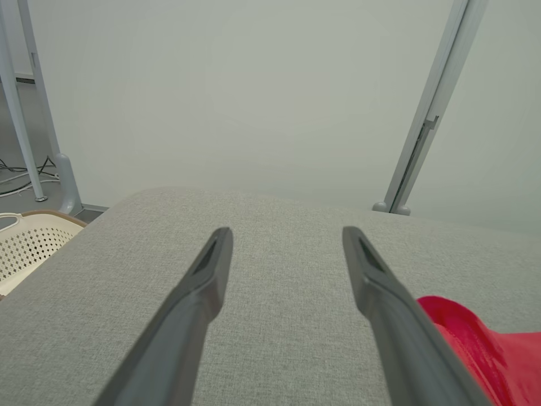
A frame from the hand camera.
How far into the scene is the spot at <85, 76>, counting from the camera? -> 29.0 inches
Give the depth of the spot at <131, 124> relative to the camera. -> 30.9 inches
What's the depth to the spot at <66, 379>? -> 7.9 inches
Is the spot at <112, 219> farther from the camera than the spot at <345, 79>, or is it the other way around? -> the spot at <345, 79>
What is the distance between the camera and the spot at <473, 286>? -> 12.0 inches
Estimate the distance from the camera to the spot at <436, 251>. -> 14.5 inches
